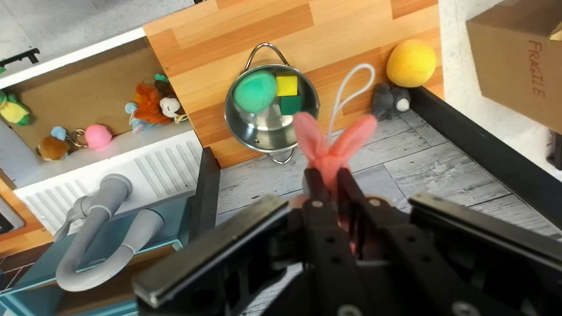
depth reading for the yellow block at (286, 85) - 0.459 meters
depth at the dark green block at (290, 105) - 0.477 meters
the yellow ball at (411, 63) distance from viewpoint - 0.461 meters
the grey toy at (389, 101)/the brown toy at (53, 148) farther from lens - The brown toy
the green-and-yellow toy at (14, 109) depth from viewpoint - 0.544 meters
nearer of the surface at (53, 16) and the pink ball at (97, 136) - The pink ball at (97, 136)
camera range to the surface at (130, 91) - 0.560 meters
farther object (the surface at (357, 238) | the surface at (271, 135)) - The surface at (271, 135)
